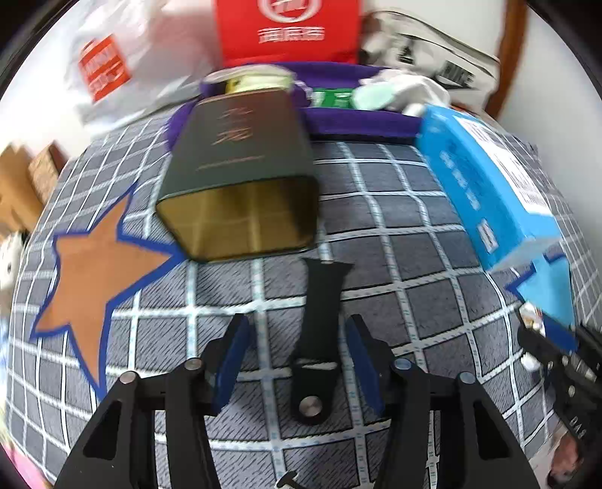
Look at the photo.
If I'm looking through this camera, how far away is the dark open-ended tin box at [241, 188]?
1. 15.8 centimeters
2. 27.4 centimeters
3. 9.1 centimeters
3.
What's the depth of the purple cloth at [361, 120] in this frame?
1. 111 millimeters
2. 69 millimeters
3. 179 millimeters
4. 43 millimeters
3.
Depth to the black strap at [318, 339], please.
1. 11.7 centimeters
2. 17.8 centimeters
1.
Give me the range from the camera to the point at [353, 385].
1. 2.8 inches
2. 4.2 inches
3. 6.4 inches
2.
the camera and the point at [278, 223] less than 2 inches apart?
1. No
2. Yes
1.
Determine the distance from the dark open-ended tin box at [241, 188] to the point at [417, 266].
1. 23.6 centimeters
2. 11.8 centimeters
2.
